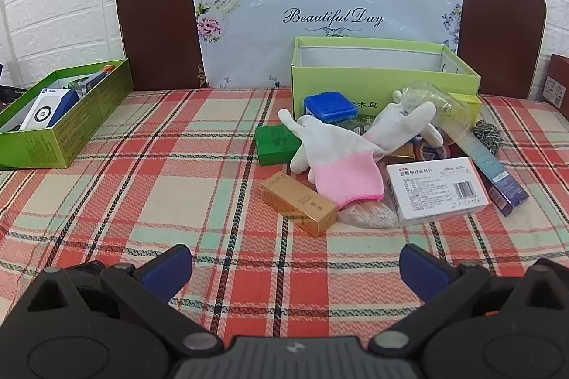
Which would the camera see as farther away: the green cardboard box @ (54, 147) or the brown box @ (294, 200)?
green cardboard box

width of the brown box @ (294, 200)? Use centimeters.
3.8

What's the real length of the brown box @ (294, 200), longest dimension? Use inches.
3.4

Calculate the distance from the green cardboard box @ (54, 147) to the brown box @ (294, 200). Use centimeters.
36.1

